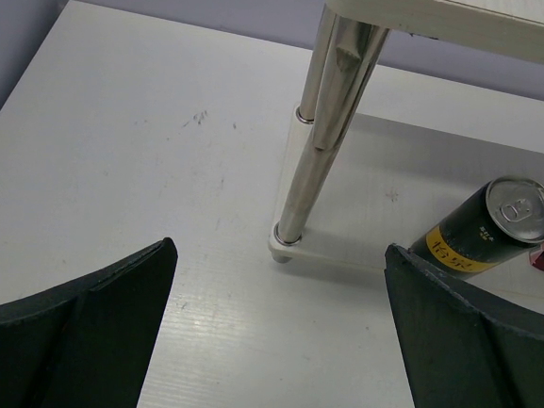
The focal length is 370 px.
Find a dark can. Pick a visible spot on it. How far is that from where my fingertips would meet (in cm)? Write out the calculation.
Where the fingertips would meet: pixel (279, 251), depth ~ 14.9 cm
Dark can: pixel (509, 217), depth ~ 25.8 cm
Ahead = object depth - fingertip depth = 25.8 - 14.9 = 10.9 cm
Right of the fingertips ~ 15.8 cm
Down from the fingertips ~ -1.1 cm
Distance = sqrt(ahead**2 + right**2 + down**2) = sqrt(10.9**2 + 15.8**2 + (-1.1)**2) = 19.2 cm
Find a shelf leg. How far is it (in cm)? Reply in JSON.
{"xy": [356, 42], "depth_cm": 15.7}
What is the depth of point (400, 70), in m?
0.59
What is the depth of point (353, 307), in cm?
42.6
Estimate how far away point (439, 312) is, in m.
0.09
